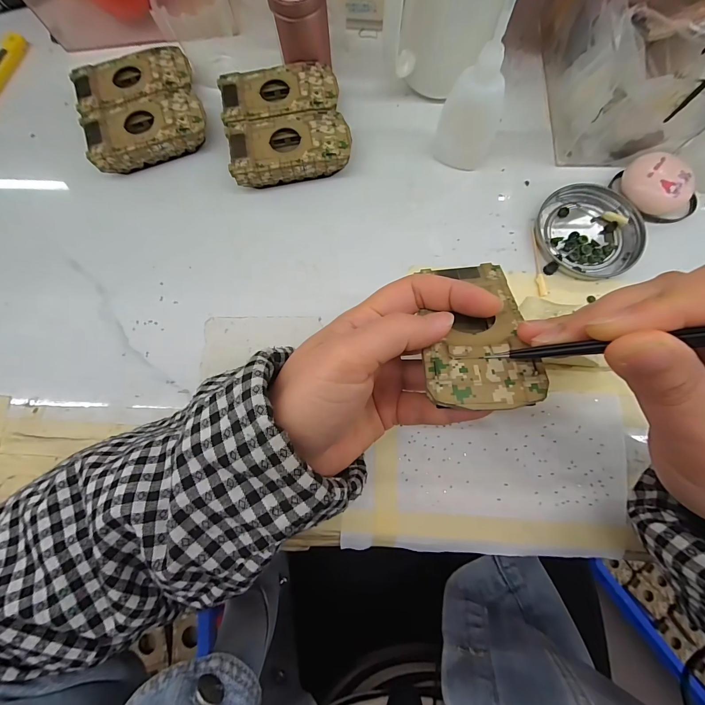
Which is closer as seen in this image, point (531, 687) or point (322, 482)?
point (322, 482)

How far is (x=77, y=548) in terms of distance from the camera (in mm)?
161

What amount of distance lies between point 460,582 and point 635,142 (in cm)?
43.7

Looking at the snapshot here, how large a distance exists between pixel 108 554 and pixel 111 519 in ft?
0.054

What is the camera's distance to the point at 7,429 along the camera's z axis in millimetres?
240

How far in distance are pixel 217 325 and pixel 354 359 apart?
16.2 centimetres

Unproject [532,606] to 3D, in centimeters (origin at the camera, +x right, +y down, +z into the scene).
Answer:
(19.2, 27.2, 35.0)

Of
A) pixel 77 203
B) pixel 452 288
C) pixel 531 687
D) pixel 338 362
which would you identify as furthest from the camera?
pixel 77 203

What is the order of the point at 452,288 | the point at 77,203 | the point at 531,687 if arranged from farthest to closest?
the point at 77,203, the point at 531,687, the point at 452,288

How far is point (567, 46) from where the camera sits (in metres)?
0.272

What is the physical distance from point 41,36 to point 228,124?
0.805ft

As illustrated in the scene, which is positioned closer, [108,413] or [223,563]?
[223,563]

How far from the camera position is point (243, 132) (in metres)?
0.262

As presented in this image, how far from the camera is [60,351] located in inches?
9.89

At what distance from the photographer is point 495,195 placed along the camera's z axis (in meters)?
0.273

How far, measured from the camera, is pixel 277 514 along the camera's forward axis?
13.4cm

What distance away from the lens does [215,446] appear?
0.442ft

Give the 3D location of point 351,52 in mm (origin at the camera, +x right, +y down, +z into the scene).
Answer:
(-1, -283, 309)

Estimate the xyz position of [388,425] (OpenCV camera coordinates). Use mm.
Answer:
(20, 41, 183)

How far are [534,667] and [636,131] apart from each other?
399 mm

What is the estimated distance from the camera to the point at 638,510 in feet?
0.578

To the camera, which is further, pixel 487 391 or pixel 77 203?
pixel 77 203

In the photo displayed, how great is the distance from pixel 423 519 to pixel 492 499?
4.9 centimetres
